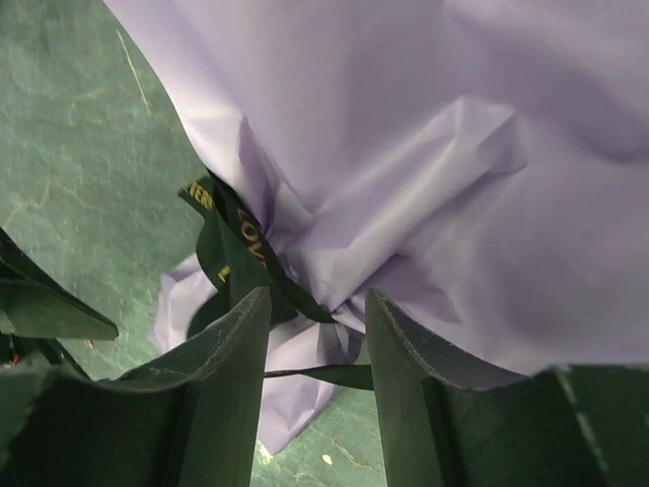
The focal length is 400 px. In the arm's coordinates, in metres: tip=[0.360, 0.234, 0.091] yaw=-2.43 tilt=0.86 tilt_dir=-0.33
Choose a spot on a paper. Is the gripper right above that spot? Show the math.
Paper: pixel (440, 154)
Where the gripper would land: (347, 285)
Gap right in the picture ≈ 0.042 m
Gap up in the picture ≈ 0.052 m
Picture right, in the arm's axes = (cos(yaw), sin(yaw)) = (cos(-2.43), sin(-2.43)) = (-0.757, -0.653)
Picture up, in the arm's axes = (-sin(yaw), cos(yaw)) = (0.653, -0.757)
Move = gap right × picture right + gap up × picture up = 0.042 × (-0.757, -0.653) + 0.052 × (0.653, -0.757) = (0.002, -0.067) m
Goal = tip + move = (0.360, 0.234) + (0.002, -0.067) = (0.362, 0.167) m
Length of the move = √(0.002² + (-0.067)²) = 0.067 m
Lined up (within 0.02 m)? 0.067 ≥ 0.02, so no
